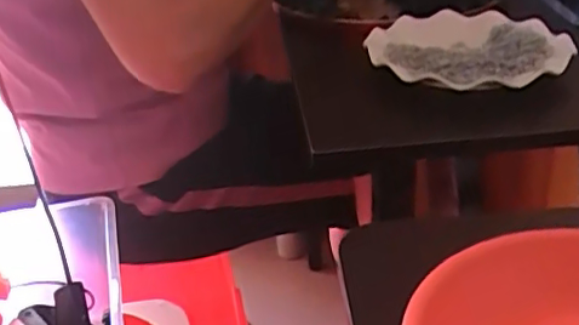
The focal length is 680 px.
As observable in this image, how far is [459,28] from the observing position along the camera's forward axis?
28.08 inches

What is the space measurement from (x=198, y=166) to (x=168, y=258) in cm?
13.8

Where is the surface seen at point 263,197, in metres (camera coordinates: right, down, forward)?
(-0.035, 0.046, 0.917)

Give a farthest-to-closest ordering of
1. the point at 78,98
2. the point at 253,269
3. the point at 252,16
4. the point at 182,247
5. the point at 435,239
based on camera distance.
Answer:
the point at 253,269, the point at 182,247, the point at 78,98, the point at 252,16, the point at 435,239

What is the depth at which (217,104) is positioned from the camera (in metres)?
0.803

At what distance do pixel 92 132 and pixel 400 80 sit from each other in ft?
1.224

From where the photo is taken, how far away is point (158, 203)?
84.1 centimetres

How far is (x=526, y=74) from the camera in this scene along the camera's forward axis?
600mm

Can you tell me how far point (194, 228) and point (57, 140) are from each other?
20.8 centimetres

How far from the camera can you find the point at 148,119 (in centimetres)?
78.6

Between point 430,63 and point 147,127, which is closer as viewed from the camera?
point 430,63

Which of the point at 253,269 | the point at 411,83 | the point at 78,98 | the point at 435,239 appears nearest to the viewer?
the point at 435,239

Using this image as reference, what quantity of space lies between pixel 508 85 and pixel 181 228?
46.2 centimetres

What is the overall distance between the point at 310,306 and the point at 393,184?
1241mm

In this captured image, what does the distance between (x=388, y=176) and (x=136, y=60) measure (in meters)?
0.349

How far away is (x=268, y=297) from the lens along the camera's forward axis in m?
1.728

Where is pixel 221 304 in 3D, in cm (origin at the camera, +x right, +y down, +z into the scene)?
(-9.9, 20.4, 98.6)

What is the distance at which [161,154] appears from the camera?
0.836 metres

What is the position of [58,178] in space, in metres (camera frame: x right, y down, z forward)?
(-0.288, 0.021, 0.845)

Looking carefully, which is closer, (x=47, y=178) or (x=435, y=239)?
(x=435, y=239)

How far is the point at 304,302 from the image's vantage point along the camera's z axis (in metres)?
1.756

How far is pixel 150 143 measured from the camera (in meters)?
0.815

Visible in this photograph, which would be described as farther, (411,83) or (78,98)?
(78,98)
